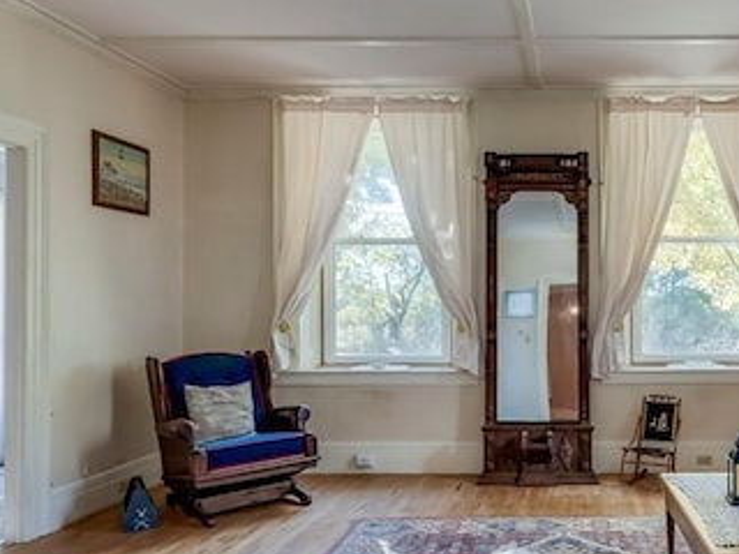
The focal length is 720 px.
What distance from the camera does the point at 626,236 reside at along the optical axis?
498cm

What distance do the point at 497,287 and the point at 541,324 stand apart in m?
0.42

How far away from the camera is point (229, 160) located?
5.83 meters

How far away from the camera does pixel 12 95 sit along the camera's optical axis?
4284mm

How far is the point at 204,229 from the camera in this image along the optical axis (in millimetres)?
5852

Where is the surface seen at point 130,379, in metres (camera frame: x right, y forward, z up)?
(-1.53, 5.18, -0.69)

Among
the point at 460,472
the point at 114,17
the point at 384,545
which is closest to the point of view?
the point at 384,545

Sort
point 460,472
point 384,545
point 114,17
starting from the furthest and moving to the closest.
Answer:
point 460,472
point 114,17
point 384,545

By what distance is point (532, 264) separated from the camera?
5.13 meters

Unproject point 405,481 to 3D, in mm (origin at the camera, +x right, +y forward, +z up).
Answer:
(273, 5150, -1464)

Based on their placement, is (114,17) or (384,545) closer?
(384,545)

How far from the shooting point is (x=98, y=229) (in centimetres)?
492

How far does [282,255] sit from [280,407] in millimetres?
1117

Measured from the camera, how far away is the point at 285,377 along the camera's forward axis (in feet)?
18.4

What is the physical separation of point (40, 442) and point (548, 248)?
3349mm

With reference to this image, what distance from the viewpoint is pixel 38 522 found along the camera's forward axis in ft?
14.2

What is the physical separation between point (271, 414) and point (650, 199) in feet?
9.95

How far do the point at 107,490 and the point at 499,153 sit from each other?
3443mm

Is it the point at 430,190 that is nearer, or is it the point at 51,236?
the point at 51,236

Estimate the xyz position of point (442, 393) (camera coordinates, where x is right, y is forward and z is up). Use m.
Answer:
(0.56, 5.33, -0.87)

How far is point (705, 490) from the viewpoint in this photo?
278 centimetres

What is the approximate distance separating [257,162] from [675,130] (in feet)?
10.3
